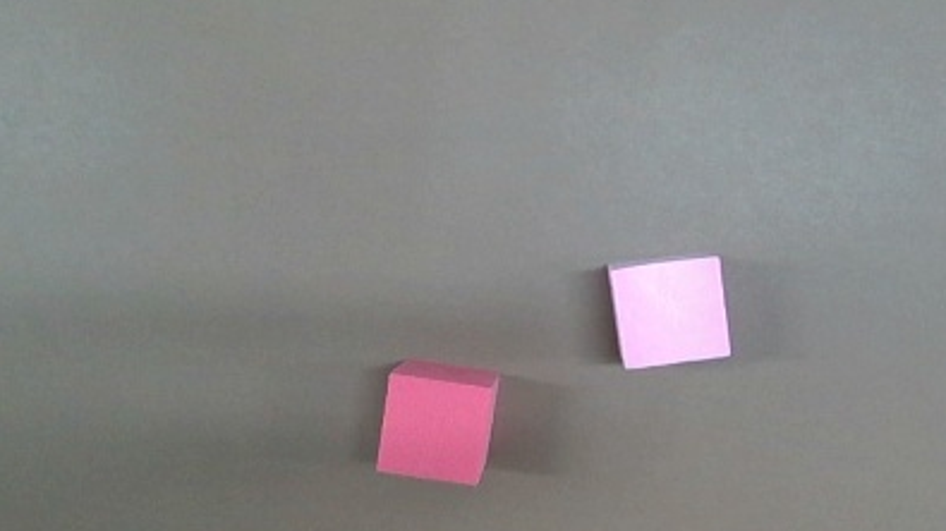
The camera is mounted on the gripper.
Compared with the small matte light pink cube located at (669, 302), the pink block located at (434, 436) sits to the left in the photo.
For the small matte light pink cube located at (669, 302) versus the pink block located at (434, 436) in the camera frame, the vertical direction is up.
